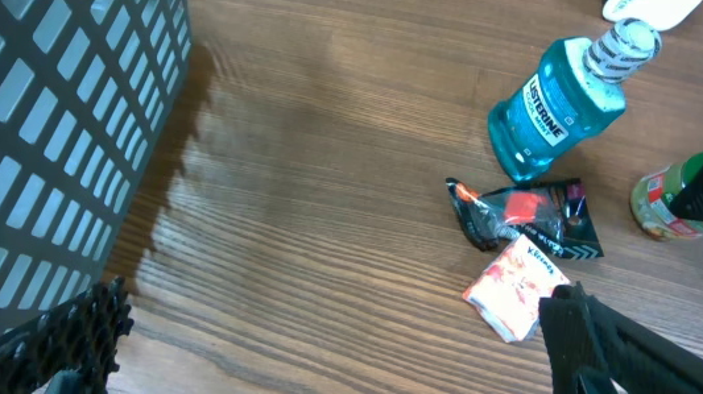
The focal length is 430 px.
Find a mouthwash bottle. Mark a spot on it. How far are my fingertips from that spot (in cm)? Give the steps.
Where the fingertips would meet: at (329, 309), depth ≈ 9.5 cm
Mouthwash bottle: at (559, 111), depth ≈ 32.4 cm
Ahead = object depth - fingertip depth = 32.4 - 9.5 = 22.9 cm
Right of the fingertips ≈ 17.3 cm
Down from the fingertips ≈ -7.0 cm
Straight-line distance = √(ahead² + right² + down²) = √(22.9² + 17.3² + (-7.0)²) = 29.5 cm
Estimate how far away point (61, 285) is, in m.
0.265
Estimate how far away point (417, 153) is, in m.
0.418
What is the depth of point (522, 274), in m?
0.347
